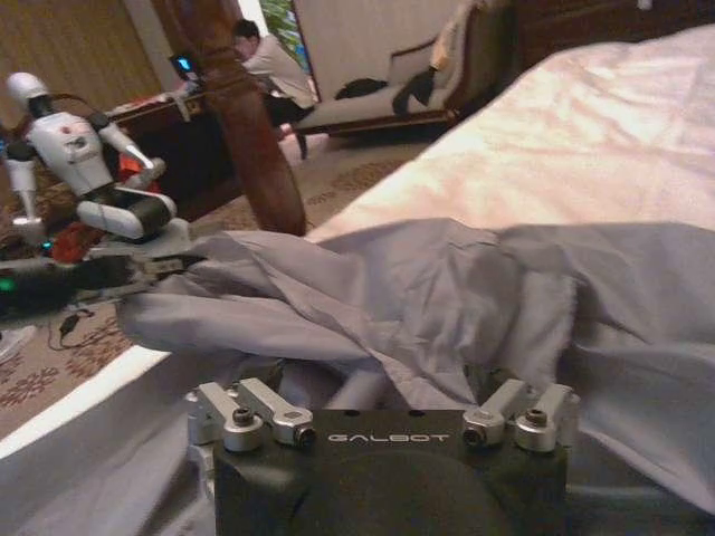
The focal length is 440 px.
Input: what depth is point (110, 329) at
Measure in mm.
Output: The depth is 2015 millimeters.
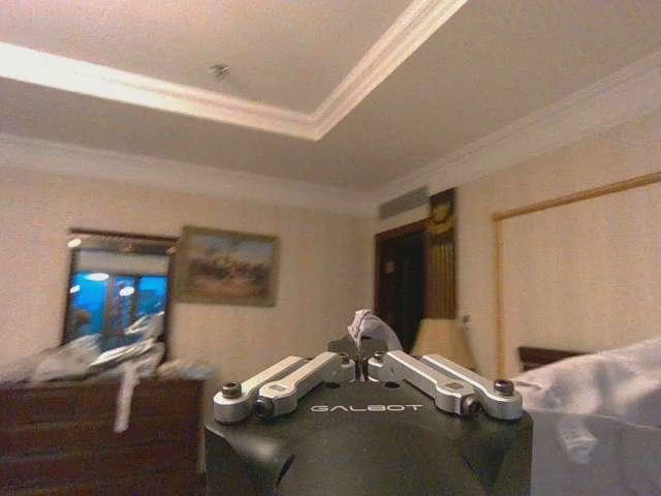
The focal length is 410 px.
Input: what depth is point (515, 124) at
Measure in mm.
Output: The depth is 2493 millimeters.
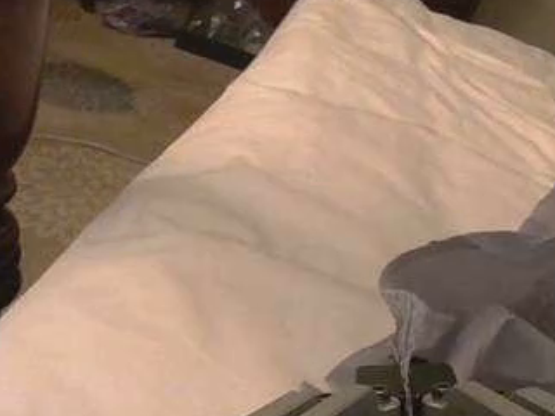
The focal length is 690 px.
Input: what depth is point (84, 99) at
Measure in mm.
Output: The depth is 2093 millimeters.
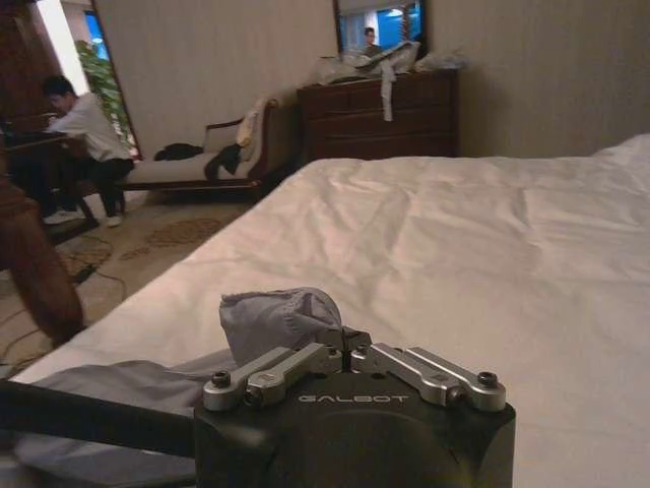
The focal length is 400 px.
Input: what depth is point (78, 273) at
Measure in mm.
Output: The depth is 2553 millimeters.
